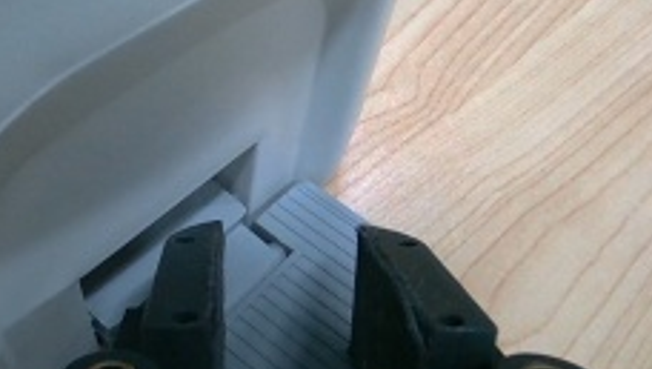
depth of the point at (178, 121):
0.068 m
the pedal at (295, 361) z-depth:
0.097 m
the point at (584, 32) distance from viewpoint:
0.206 m
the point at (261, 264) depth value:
0.108 m
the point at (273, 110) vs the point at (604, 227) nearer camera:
the point at (273, 110)
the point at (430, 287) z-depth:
0.082 m
